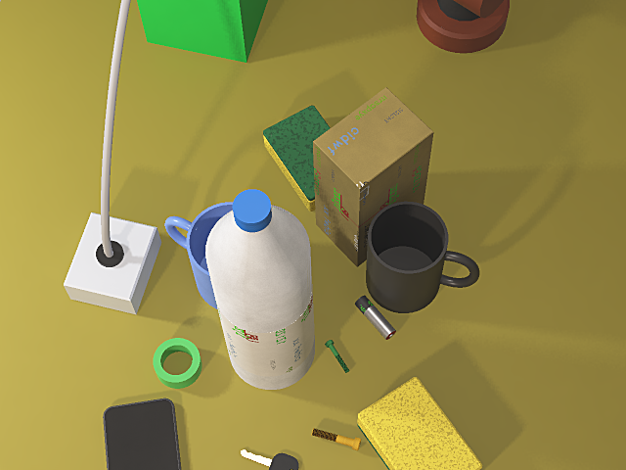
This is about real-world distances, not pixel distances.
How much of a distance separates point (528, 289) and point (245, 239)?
15.80 inches

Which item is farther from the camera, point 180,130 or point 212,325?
point 180,130

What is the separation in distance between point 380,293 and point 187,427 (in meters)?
0.234

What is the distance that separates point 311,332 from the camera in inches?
43.31

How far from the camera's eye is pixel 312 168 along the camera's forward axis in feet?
4.049

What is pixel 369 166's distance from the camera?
1.070 m

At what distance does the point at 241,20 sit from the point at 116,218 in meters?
0.257

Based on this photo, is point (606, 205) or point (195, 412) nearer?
point (195, 412)

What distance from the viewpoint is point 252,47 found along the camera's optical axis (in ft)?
4.407

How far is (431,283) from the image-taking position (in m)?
1.146

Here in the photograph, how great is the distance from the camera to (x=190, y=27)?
129.8 centimetres

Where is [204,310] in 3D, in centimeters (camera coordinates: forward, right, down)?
(119.7, -11.2, 7.9)

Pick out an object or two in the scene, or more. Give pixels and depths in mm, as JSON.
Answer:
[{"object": "bolt", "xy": [337, 439], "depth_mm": 1124}, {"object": "bottle", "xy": [263, 291], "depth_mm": 946}]

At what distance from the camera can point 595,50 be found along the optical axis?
133.2 cm

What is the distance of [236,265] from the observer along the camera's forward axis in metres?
0.935

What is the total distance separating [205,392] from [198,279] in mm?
113

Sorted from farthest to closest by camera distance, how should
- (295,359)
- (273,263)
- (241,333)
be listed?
(295,359) → (241,333) → (273,263)

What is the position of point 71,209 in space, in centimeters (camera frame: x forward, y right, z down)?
(125.3, -26.1, -2.8)
